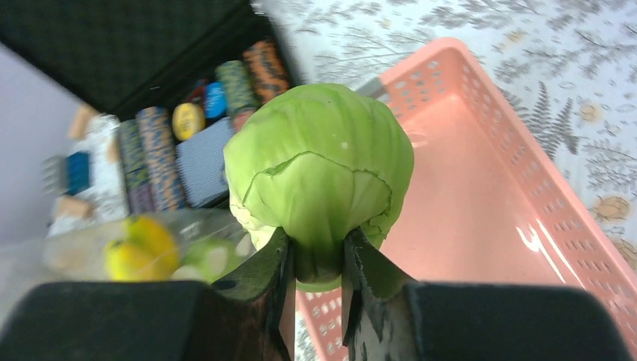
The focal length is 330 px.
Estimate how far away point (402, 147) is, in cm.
12.6
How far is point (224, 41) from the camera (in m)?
0.409
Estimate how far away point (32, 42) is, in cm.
40.4
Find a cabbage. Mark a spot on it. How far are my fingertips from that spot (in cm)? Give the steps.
Where the fingertips would meet: pixel (319, 224), depth ≈ 14.9 cm
Cabbage: pixel (319, 152), depth ≈ 10.7 cm
Forward = object depth − fingertip depth = 10.7 − 14.9 = -4.2 cm
Right of the fingertips ≈ 0.0 cm
Down from the fingertips ≈ -2.9 cm
Distance = √(forward² + right² + down²) = √((-4.2)² + 0.0² + (-2.9)²) = 5.1 cm
